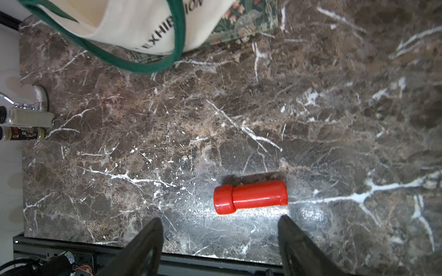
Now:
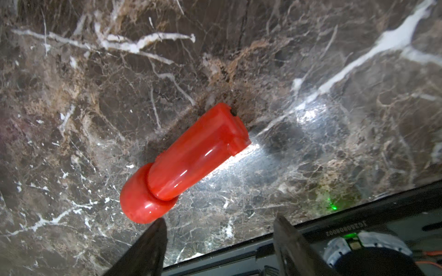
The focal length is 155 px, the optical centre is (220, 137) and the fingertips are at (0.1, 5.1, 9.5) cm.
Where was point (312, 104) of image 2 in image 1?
[319, 203]
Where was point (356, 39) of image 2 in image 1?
[344, 189]
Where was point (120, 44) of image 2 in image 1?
[249, 132]
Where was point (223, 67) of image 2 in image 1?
[288, 166]
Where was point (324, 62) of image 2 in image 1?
[329, 190]
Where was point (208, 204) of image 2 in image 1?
[243, 224]
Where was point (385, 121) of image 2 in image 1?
[348, 230]
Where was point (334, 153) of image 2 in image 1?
[321, 233]
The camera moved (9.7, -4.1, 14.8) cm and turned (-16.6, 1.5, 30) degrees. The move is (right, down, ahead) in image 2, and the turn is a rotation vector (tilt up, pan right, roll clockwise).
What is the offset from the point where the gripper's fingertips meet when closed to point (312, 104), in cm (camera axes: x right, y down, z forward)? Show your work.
In image 1: (319, 203)
Lens distortion: small
Without the rotation = (319, 203) rotated by (16.6, -1.5, -30) degrees = (318, 103)
Parallax in x = 318 - 312 = 6 px, too small to triangulate
Estimated depth ≈ 11.5 cm
Right of the camera ≈ 6.9 cm
Down from the camera ≈ -2.3 cm
From the fingertips = (right, down, depth) - fingertips = (6.9, -2.3, 11.5) - (0.1, 5.1, 9.5) = (6.8, -7.4, 2.0) cm
Between the fingers? no
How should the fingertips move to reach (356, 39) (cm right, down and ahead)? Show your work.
In image 1: (344, 189)
Lens distortion: small, but non-square pixels can throw off triangulation
Estimated depth ≈ 9.7 cm
Right of the camera ≈ 8.5 cm
Down from the camera ≈ -5.7 cm
From the fingertips = (right, down, depth) - fingertips = (8.5, -5.7, 9.7) - (0.1, 5.1, 9.5) = (8.4, -10.8, 0.2) cm
Between the fingers? no
